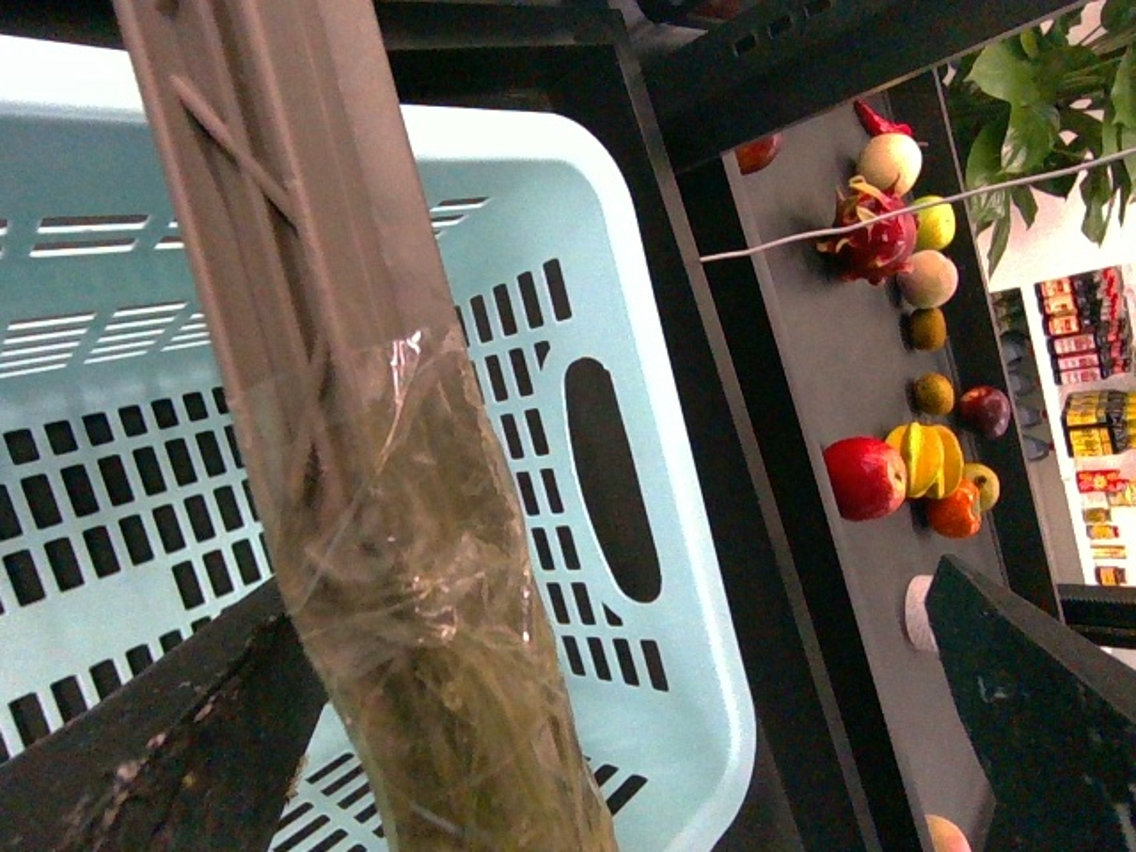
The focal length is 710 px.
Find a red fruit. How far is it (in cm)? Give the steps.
Position in the image: (865, 469)
Edges: (858, 437), (878, 516)
Size in the image = sqrt((878 - 858)^2 + (516 - 437)^2) = 81 px
True size: about 9.0 cm
Distance = focal length * true size / size in the image = 710 * 9.0 / 81 = 78.9 cm
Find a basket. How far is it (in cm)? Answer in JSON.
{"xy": [132, 540], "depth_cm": 31.3}
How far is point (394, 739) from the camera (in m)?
0.061
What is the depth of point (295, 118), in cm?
6.0
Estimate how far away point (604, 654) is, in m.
0.335
